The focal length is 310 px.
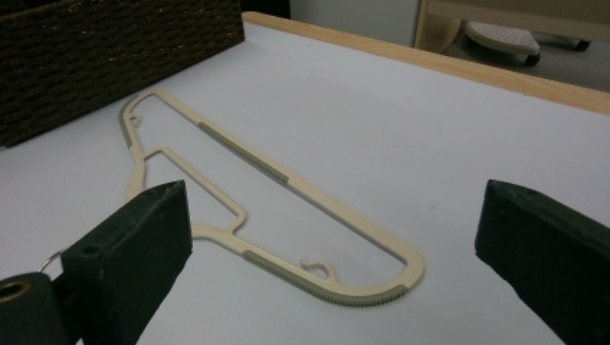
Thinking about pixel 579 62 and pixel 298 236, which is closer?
pixel 298 236

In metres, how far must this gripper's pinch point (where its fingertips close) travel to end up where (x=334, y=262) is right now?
0.13

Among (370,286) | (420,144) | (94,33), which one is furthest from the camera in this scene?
(94,33)

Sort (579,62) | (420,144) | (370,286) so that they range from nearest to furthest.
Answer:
(370,286)
(420,144)
(579,62)

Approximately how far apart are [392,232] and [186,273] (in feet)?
0.53

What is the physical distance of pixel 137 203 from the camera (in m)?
0.08

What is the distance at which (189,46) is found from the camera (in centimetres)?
46.8

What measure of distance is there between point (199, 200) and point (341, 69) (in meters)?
0.28

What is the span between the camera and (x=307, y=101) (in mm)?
391

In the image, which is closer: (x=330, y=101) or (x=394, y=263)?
(x=394, y=263)

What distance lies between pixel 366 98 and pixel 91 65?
0.34m

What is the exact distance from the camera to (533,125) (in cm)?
32.4

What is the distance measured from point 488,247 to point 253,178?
237 millimetres

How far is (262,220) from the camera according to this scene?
263 millimetres

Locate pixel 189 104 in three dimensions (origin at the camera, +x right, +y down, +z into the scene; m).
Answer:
(-0.151, -0.089, 0.408)

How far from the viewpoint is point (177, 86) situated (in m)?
0.44

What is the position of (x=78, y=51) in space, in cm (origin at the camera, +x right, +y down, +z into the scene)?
(-26.7, -14.3, 36.7)

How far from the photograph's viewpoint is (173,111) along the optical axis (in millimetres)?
398

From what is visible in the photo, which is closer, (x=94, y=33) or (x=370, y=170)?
(x=370, y=170)

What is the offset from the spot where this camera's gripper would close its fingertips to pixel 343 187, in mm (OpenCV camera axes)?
(26, 7, 171)

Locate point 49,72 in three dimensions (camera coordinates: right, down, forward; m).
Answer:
(-0.293, -0.114, 0.356)

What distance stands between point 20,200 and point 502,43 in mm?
1933

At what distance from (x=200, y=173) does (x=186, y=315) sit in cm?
14.1

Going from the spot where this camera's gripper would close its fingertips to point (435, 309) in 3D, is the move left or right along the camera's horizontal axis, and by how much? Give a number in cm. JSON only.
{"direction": "right", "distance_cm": 7.6}

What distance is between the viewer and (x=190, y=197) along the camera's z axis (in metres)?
0.29

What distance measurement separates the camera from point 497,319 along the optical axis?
194 mm

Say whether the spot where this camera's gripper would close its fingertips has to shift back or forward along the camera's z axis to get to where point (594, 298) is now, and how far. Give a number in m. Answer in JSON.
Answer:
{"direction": "back", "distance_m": 0.052}
